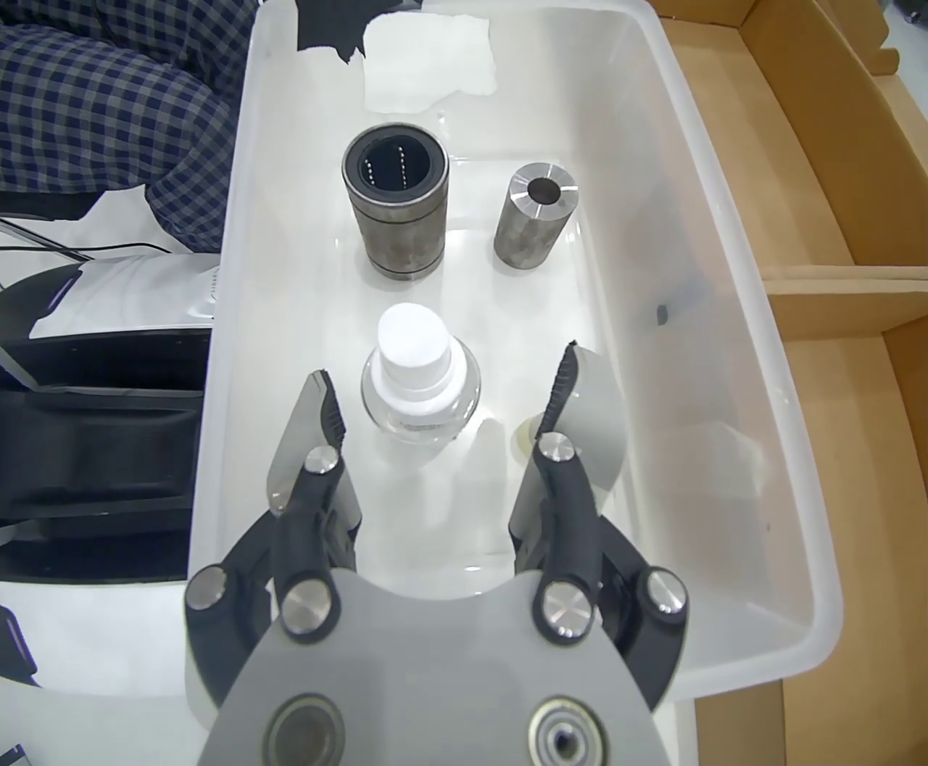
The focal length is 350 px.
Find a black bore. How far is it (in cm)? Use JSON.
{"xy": [396, 212], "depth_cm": 16.0}
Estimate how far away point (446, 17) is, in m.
0.164
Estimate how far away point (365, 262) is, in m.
0.228
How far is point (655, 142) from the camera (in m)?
0.160
